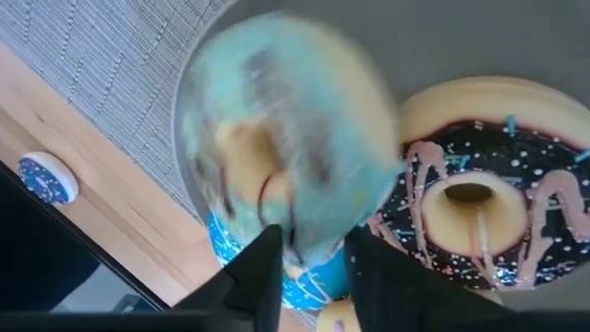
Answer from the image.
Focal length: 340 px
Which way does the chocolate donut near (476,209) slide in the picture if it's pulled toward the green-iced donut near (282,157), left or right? left
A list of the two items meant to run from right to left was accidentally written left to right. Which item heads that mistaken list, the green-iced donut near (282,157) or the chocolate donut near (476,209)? the green-iced donut
